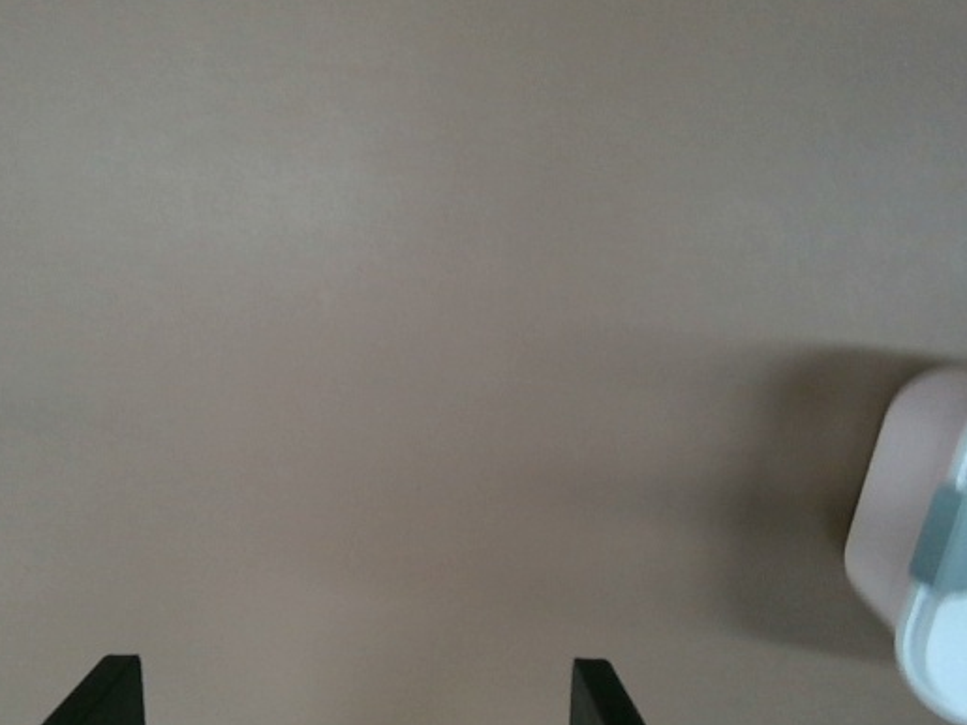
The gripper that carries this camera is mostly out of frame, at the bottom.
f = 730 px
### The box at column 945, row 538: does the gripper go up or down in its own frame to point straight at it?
down

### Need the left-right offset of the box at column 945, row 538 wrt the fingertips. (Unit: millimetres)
332 mm to the right

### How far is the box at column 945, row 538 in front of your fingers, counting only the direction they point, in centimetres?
26.2 cm

